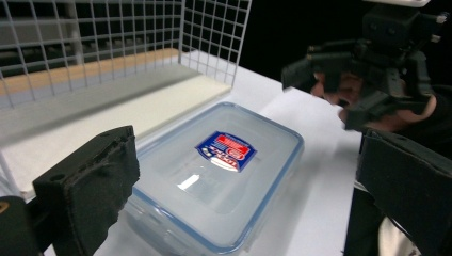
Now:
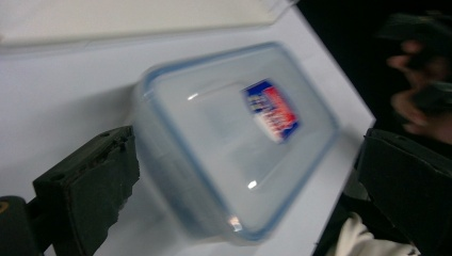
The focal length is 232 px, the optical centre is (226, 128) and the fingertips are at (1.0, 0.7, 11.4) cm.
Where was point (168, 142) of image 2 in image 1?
[142, 204]
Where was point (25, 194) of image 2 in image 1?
out of view
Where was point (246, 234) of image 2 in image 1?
[226, 249]
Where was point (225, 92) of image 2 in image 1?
[183, 153]
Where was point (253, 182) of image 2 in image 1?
[220, 208]
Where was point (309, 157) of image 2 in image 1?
[275, 170]
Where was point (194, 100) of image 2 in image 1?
[157, 169]
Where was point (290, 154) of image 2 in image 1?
[253, 174]
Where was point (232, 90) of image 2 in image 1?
[189, 149]
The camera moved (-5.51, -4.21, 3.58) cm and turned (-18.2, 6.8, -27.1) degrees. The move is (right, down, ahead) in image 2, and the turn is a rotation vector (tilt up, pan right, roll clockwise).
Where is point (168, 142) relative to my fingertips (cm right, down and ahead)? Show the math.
Match in image 1: (142, 204)
Lens distortion: small
Without the rotation = (142, 204) rotated by (18.2, -6.8, 27.1) degrees = (103, 78)
Parallax in x = 103 - 168 = -65 px
Pixels from centre = 103 - 226 = -123 px
Depth = (focal length * move right - pixels from centre * move ahead) / parallax = (232 * (-5.51) - (-123) * 3.58) / (-65) = (-1278.32 - (-440.34)) / (-65) = -837.98 / (-65) = 12.9 cm
Right of the camera = (x - centre x) * depth / focal length = (168 - 226) * 12.9 / 232 = -3.2 cm
Down from the camera = (y - centre y) * depth / focal length = (142 - 128) * 12.9 / 232 = 0.8 cm
From the fingertips = (right, down, depth) - fingertips = (-3.2, 0.8, 12.9) - (1.0, 0.7, 11.4) = (-4.2, 0.1, 1.5) cm
If I closed now, would that point be between the fingertips? maybe
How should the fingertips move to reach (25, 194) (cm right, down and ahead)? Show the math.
Match in image 1: out of view, so can't triangulate
Depth by eye ≈ 13.0 cm
Right of the camera ≈ -11.4 cm
Down from the camera ≈ 3.8 cm
From the fingertips = (right, down, depth) - fingertips = (-11.4, 3.8, 13.0) - (1.0, 0.7, 11.4) = (-12.4, 3.1, 1.6) cm
If I closed now, would that point be between the fingertips? no
